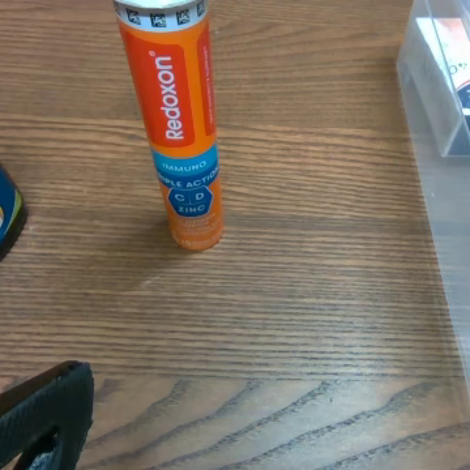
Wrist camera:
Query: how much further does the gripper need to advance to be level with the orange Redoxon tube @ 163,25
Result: About 6.3cm along the axis.
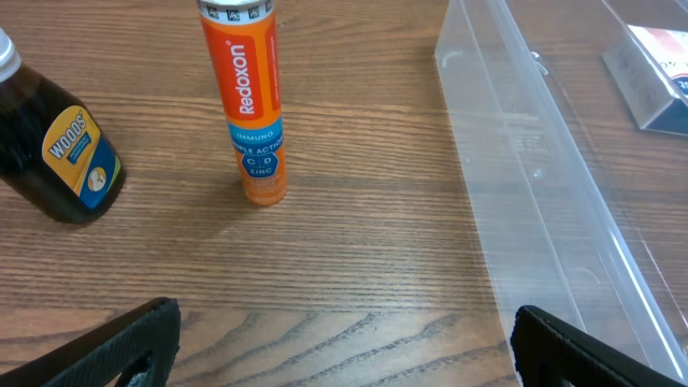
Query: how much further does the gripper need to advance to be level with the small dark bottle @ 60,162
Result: About 8.7cm along the axis.
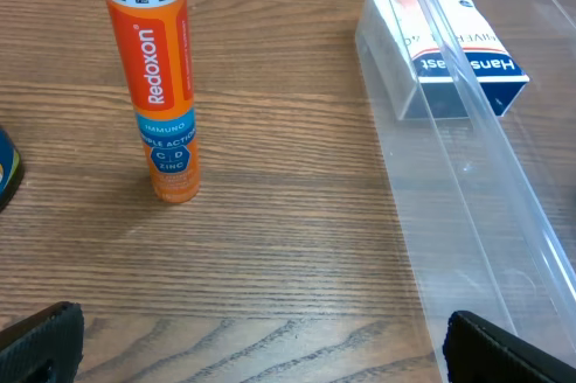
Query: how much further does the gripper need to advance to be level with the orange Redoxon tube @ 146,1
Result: About 6.3cm along the axis.
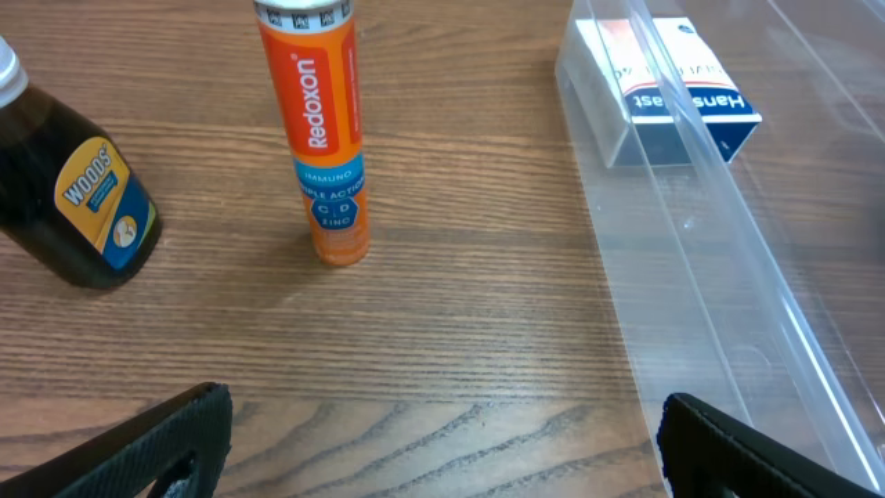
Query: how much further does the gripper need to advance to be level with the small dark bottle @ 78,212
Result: About 8.7cm along the axis.
